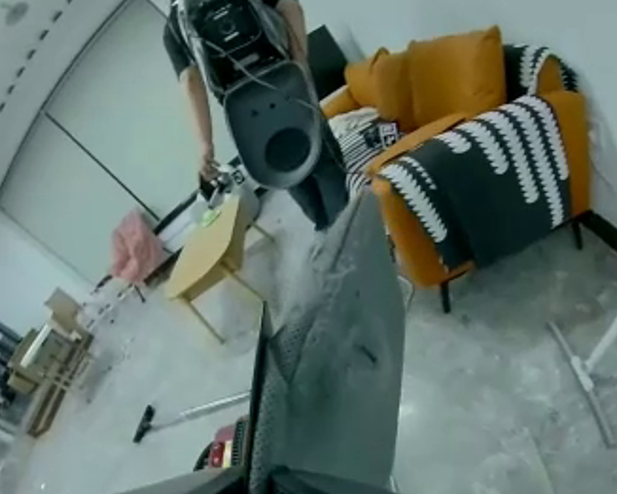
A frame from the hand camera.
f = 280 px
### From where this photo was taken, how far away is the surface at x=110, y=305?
It's roughly 3.58 m from the lens.

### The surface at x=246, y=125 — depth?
That's 1.08 m.

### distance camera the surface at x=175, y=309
About 2.40 m.

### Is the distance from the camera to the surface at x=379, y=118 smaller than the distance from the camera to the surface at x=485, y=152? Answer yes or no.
No.

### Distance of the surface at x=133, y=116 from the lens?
Estimated at 2.89 m.

